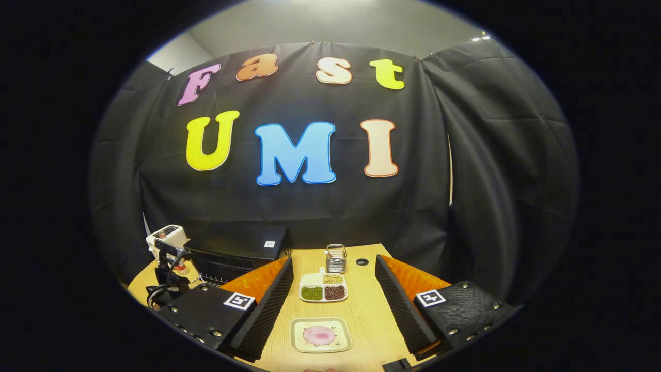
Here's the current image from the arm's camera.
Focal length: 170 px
Question: how far between point <386, 108> and point <248, 237>
Report lengths in centimeters.
Answer: about 83.3cm

Question: depth from camera for point <386, 108>
Report lengths in centimeters.
Answer: about 65.7cm

Question: how far past point <299, 293> is point <276, 117>, depth-wise
Report lengths in centimeters.
Answer: about 18.9cm

Question: how much further is point <303, 91> than point <248, 237> from the cam
Report lengths in centimeters.
Answer: about 10.9cm

Question: Could you estimate how far point <229, 136> is from the camera in centimeters?
Answer: about 60.5cm

Question: Estimate depth: point <337, 262>. Report lengths in centimeters.
Answer: about 58.6cm

